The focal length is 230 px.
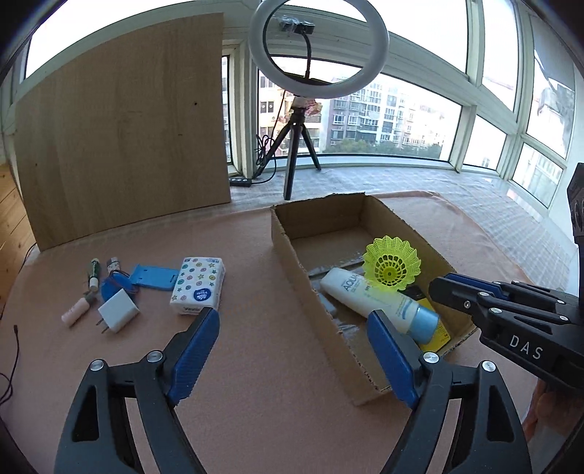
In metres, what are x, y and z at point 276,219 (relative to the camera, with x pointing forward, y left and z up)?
(0.273, 0.020, 0.035)

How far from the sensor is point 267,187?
491mm

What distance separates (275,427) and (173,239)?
31.6 cm

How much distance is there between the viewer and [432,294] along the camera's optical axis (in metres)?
0.148

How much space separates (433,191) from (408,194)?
0.107 m

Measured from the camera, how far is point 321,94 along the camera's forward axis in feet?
1.204

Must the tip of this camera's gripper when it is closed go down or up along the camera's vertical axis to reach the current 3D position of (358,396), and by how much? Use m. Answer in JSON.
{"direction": "down", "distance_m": 0.093}

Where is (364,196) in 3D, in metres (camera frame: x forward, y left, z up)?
(0.346, -0.116, 0.084)

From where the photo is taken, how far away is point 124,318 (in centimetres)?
20.5

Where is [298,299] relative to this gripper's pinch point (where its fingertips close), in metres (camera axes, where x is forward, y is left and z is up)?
(0.134, -0.007, -0.028)

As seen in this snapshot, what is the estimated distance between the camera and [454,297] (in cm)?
12.6

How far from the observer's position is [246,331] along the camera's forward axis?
22.9 cm

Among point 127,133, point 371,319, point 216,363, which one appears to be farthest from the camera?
point 127,133

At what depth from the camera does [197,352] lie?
0.083 m

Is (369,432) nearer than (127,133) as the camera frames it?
Yes

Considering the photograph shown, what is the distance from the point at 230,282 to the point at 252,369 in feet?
0.394

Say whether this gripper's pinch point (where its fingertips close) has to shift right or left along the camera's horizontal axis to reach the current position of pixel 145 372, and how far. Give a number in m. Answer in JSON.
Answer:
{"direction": "left", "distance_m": 0.052}

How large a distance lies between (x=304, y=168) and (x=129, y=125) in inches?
17.59

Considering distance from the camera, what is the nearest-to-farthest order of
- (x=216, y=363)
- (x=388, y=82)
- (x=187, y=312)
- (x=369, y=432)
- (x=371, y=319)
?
(x=371, y=319), (x=369, y=432), (x=216, y=363), (x=187, y=312), (x=388, y=82)

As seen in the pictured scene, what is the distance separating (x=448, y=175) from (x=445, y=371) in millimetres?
919

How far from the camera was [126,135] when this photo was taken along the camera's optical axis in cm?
29.2

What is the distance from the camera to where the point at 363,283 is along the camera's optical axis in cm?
24.0

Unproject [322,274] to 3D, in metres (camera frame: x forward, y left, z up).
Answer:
(0.291, -0.038, -0.035)

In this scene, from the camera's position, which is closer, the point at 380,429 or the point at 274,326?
the point at 380,429

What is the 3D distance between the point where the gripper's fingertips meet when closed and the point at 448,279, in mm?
117

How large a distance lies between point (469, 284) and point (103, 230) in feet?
1.939

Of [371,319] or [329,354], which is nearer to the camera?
[371,319]
